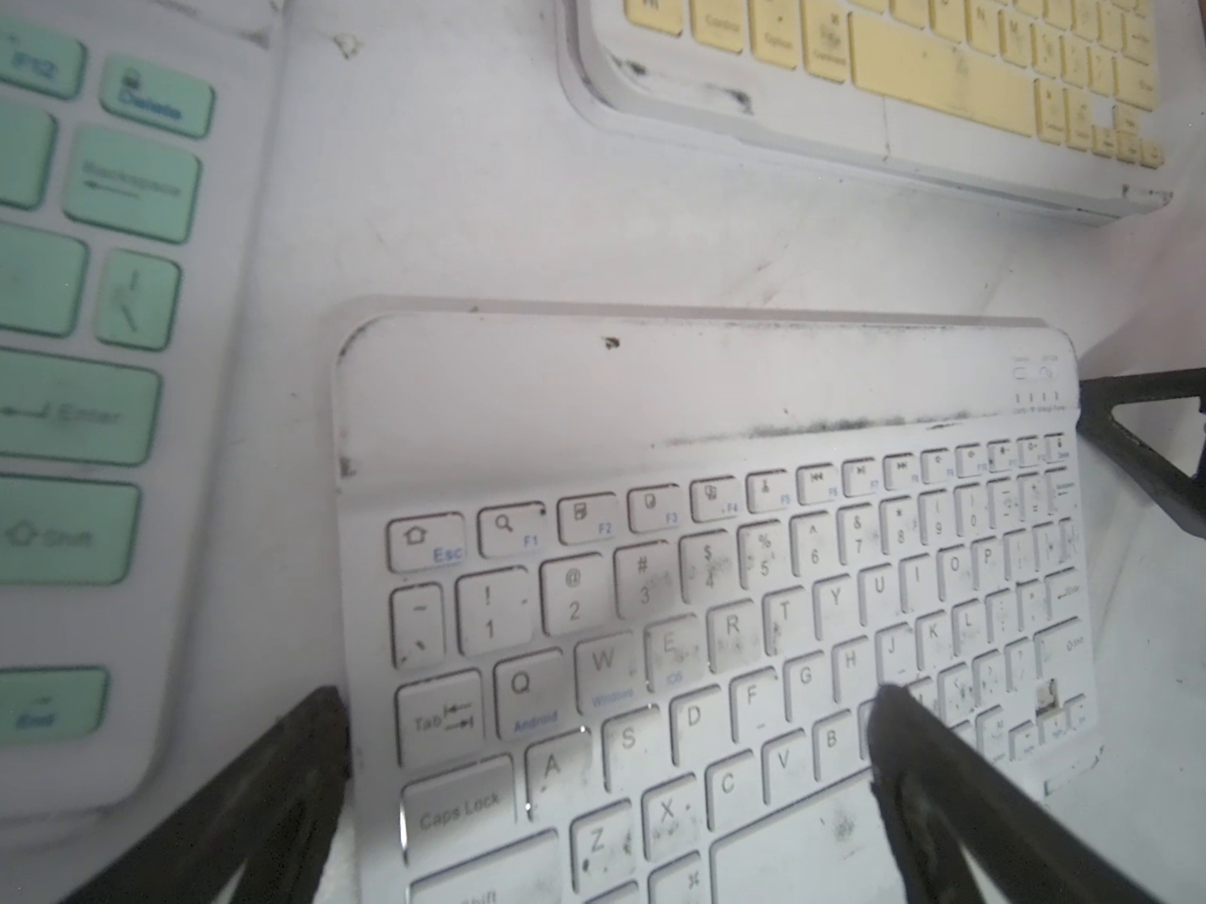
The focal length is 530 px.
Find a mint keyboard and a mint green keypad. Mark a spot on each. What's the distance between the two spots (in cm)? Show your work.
Mint keyboard: at (55, 182), depth: about 8.1 cm
Mint green keypad: at (12, 268), depth: about 7.8 cm
Offset in the image plane: about 1.3 cm
Depth offset = 8.1 - 7.8 = 0.3 cm
Straight-line distance = sqrt(offset in the image plane^2 + depth offset^2) = sqrt(1.3^2 + 0.3^2) = 1.3 cm
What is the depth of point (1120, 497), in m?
0.215
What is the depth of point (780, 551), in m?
0.133
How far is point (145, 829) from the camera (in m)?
0.084
